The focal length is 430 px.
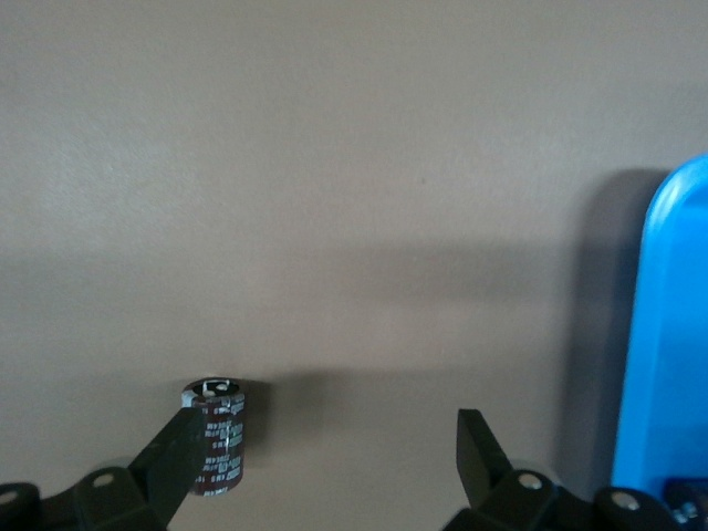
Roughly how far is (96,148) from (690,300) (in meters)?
0.322

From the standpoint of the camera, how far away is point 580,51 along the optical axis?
22.0 cm

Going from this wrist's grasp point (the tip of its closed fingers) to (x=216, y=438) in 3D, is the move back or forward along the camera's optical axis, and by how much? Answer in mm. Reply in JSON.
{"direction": "forward", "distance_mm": 27}

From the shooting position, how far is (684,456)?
249mm

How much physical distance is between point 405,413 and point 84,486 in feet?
0.521

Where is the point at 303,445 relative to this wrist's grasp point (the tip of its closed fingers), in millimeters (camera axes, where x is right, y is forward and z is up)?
(-18, 62, -30)

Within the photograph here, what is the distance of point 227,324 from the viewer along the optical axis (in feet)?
0.707

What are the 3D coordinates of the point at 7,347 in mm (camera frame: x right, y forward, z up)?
(-169, 206, -38)

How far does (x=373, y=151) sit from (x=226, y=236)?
0.277 ft

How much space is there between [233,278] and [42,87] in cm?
12.3

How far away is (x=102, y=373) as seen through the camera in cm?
21.1

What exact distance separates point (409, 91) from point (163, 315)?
6.53 inches

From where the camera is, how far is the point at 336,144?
0.696ft

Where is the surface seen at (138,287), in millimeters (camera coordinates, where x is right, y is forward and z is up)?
(-107, 209, -8)

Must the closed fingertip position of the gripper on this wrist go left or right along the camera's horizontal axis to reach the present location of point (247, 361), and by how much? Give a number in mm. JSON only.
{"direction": "left", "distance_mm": 46}

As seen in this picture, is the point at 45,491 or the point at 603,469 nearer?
the point at 45,491

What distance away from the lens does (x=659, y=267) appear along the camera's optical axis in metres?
0.201

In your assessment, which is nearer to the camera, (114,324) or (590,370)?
(114,324)

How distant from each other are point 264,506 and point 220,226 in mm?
150

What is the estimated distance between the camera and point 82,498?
98 mm

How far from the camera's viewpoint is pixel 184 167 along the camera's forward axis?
206 mm

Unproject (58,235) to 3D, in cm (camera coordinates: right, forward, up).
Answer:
(-14.3, 20.3, 1.7)

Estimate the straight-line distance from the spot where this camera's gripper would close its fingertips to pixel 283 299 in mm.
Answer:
76

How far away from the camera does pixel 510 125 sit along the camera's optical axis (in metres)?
0.220
